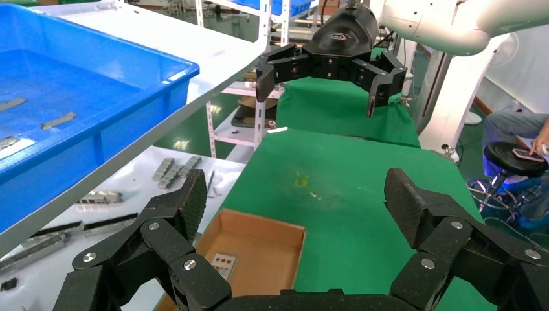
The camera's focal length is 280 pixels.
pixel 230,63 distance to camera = 65.8 centimeters
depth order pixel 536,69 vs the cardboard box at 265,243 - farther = pixel 536,69
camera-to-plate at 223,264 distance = 52.2 centimeters
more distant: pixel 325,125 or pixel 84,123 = pixel 325,125
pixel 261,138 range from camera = 97.0 centimeters
